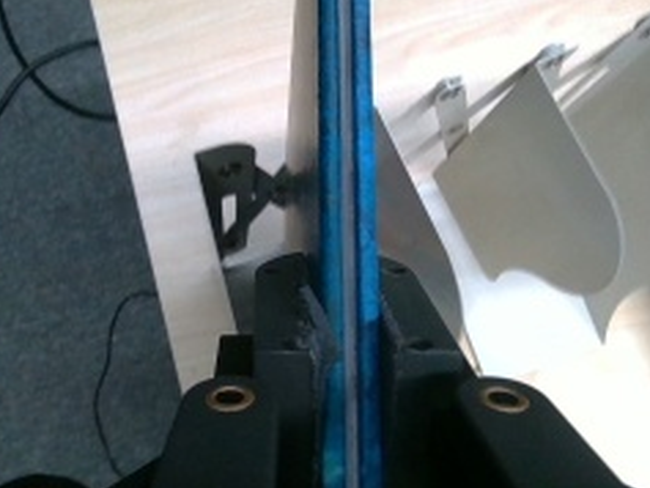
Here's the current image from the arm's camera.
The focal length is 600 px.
How far is the surface at x=333, y=311 away from the surface at x=152, y=102? 346 mm
From where the camera sits, does the surface at x=45, y=130 lie nearer than the surface at x=333, y=311? (yes/no) no
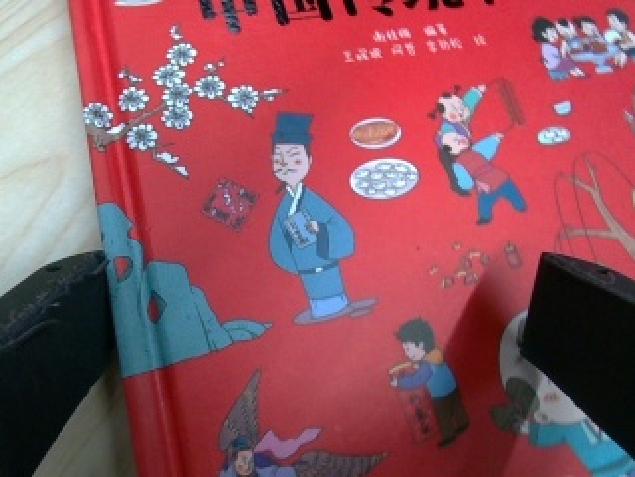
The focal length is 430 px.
How far is the surface at x=52, y=118 away from the surface at x=370, y=428? 105 mm
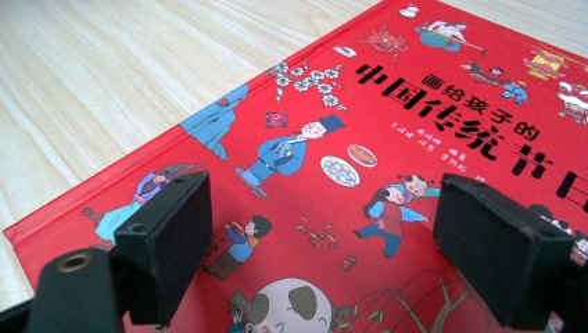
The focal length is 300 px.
How far is the surface at x=28, y=18 away from the surface at x=409, y=150? 252 mm
